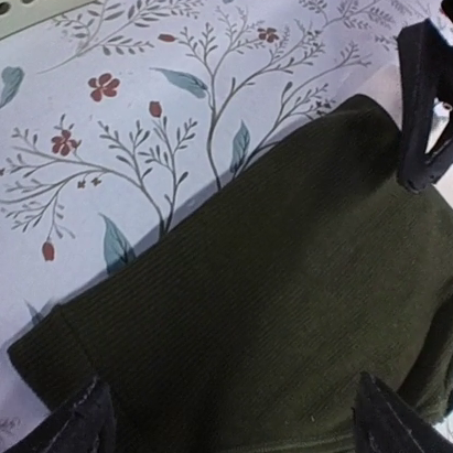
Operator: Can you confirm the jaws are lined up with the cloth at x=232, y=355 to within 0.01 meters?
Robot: No.
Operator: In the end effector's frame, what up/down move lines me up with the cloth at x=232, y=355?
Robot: You'd move 2.4 centimeters down.
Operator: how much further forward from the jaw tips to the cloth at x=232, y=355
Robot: 3.8 centimeters along the approach axis.
